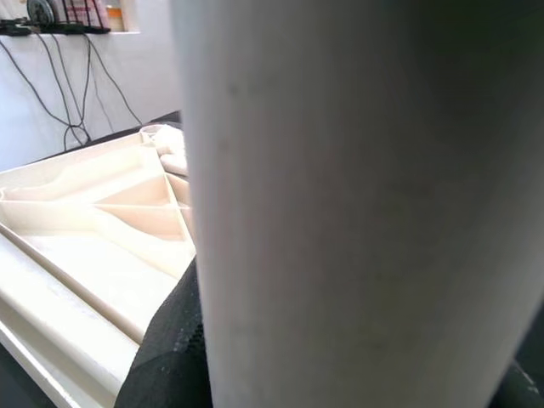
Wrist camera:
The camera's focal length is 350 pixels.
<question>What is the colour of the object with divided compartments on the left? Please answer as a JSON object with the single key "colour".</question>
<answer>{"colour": "cream"}</answer>
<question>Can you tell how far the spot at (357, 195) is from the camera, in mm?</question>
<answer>47mm</answer>
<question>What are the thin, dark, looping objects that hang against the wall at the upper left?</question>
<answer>Cables or wires.</answer>
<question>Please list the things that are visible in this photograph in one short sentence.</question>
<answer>The photograph shows a large grey object with a smooth surface, a pale compartmented tray, black material, dark cables, a pale wall and some items at the upper left.</answer>
